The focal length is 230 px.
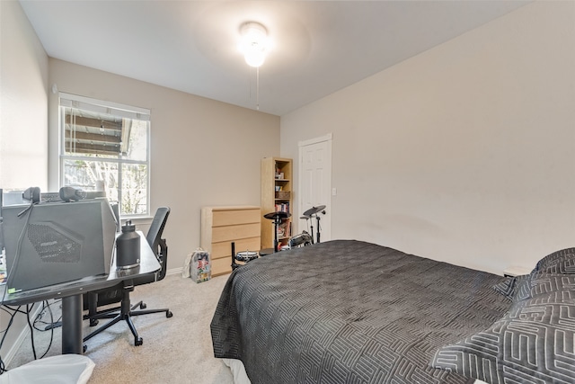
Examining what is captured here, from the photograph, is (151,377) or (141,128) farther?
(141,128)

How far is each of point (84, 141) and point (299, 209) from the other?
3104 mm

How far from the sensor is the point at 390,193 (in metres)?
2.70

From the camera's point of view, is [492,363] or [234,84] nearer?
[492,363]

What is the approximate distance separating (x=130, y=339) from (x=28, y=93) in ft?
7.31

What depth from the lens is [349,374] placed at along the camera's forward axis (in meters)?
0.72

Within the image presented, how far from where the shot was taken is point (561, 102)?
5.41 ft

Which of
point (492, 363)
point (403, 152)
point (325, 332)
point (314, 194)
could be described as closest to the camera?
point (492, 363)

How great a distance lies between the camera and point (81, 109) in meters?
2.75

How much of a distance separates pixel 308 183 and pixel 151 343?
284 centimetres

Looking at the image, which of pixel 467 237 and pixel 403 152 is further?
pixel 403 152

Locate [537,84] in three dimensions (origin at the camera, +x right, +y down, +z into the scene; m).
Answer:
(1.90, -0.81, 1.75)

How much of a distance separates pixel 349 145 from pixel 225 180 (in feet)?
6.71

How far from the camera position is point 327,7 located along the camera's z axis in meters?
1.83

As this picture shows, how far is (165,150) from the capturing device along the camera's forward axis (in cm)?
326

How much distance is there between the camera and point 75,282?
102cm

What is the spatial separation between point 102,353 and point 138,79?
305 centimetres

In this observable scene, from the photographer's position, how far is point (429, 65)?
7.75 ft

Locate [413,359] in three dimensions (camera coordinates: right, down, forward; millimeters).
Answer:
(377, 499, 688)

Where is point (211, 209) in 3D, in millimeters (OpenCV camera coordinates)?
(-1090, 245, 3311)

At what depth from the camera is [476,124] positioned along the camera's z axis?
2053mm

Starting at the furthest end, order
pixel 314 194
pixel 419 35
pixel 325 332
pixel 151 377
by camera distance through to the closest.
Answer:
pixel 314 194
pixel 419 35
pixel 151 377
pixel 325 332

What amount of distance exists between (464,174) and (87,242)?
279 cm
